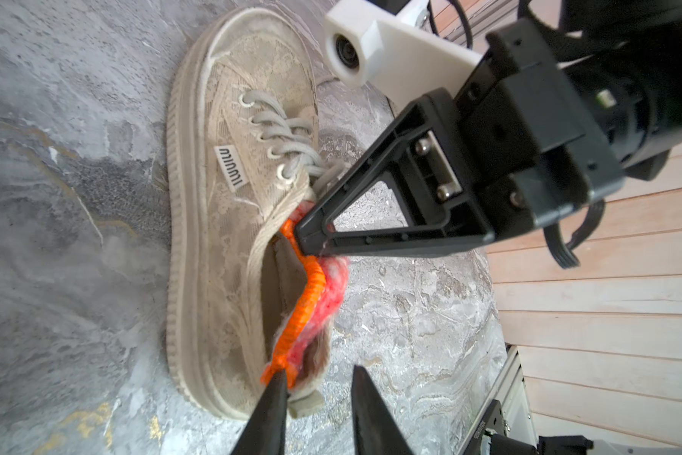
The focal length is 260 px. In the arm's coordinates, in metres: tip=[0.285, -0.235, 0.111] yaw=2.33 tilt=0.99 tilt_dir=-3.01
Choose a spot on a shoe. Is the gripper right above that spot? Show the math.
Shoe: pixel (246, 167)
Where the gripper would land: (297, 372)
Gap right in the image ≈ -0.018 m
Gap up in the image ≈ 0.091 m
Image right, in the arm's axes = (cos(yaw), sin(yaw)) = (cos(2.33), sin(2.33)) = (-0.688, 0.725)
Image up, in the arm's axes = (-sin(yaw), cos(yaw)) = (-0.725, -0.688)
Move = gap right * image right + gap up * image up = -0.018 * (-0.688, 0.725) + 0.091 * (-0.725, -0.688) = (-0.054, -0.076) m
New position = tip + move = (0.285, -0.235) + (-0.054, -0.076) = (0.231, -0.311) m
Distance to move = sqrt((-0.054)^2 + (-0.076)^2) = 0.093 m
Lined up (within 0.02 m)? 0.093 >= 0.02, so no
